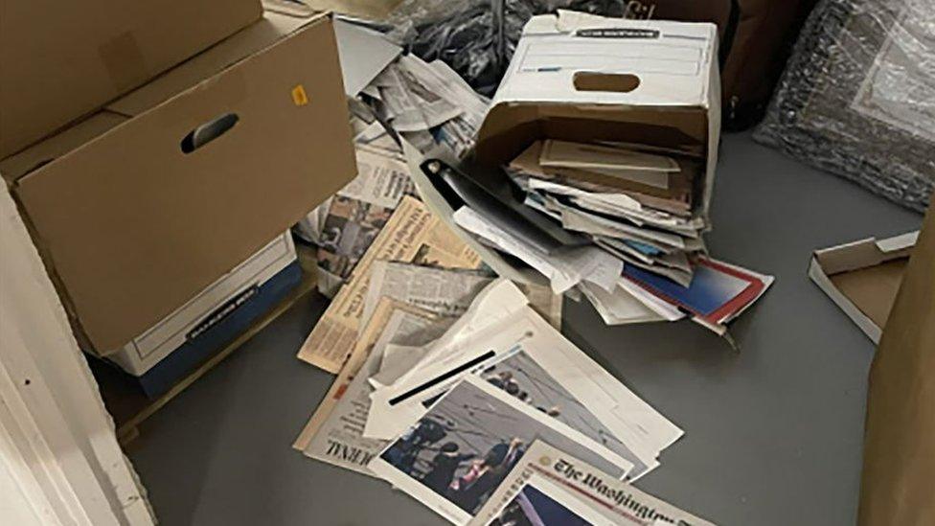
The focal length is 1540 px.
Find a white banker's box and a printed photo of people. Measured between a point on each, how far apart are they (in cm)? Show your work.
White banker's box: at (611, 90), depth: about 208.6 cm
Printed photo of people: at (474, 446), depth: about 196.0 cm
Gap in the image plane: about 50.3 cm
Depth gap = 208.6 - 196.0 = 12.6 cm
Total distance = sqrt(gap in the image plane^2 + depth gap^2) = sqrt(50.3^2 + 12.6^2) = 51.9 cm
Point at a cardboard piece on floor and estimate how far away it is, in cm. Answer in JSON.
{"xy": [864, 278], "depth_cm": 218.2}
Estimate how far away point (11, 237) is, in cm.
150.2
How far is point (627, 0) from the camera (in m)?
2.427
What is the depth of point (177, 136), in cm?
179.3
